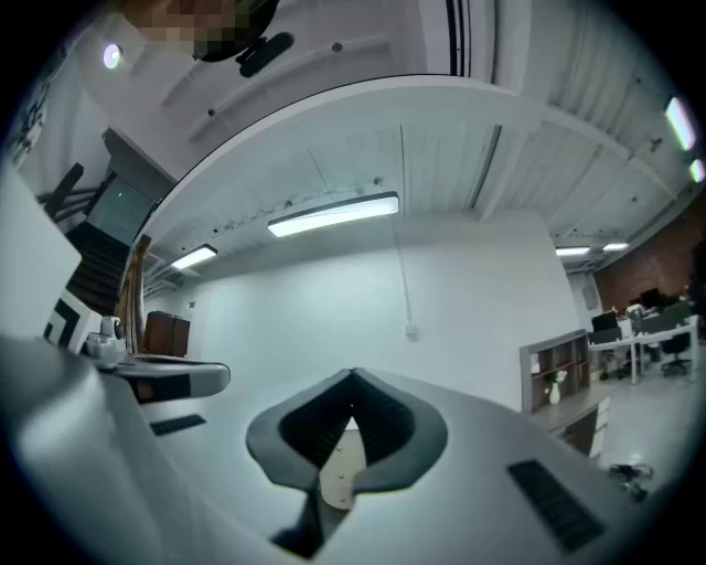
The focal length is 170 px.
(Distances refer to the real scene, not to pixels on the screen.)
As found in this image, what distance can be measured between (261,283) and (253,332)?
0.640 m

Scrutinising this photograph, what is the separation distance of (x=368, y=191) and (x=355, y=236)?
54.5 centimetres

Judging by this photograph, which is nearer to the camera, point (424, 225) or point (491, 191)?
point (491, 191)

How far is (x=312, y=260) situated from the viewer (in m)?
1.935

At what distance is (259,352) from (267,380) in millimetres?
327

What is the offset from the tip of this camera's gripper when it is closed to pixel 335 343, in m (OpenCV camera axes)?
(-0.168, 0.537, 1.451)

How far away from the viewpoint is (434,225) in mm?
1735

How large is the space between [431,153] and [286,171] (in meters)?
1.252

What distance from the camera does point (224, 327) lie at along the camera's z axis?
194.3cm

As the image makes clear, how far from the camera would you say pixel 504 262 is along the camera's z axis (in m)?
1.408

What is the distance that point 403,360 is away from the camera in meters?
1.371

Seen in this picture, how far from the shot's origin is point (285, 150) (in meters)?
0.990

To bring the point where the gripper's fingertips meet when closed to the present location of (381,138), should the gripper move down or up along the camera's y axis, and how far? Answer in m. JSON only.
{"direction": "up", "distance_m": 1.153}

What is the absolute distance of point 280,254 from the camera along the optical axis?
209.8 centimetres

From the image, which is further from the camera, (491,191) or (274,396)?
(274,396)

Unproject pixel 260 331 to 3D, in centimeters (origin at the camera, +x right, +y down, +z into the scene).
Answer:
(-110.2, 57.7, 178.7)

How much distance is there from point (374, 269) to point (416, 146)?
119.2 cm

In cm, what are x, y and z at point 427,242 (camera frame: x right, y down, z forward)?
(79.4, -44.1, 168.7)

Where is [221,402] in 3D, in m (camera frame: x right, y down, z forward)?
(-1.766, 1.588, 1.579)

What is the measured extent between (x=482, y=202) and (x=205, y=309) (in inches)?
159.89

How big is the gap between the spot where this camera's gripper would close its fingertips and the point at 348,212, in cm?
138.7

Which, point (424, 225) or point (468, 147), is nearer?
point (468, 147)

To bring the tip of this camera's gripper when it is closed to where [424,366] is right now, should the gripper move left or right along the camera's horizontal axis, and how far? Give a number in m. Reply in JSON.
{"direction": "right", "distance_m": 0.622}

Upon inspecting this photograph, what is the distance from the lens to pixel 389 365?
138.1 centimetres

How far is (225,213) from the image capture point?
1546mm
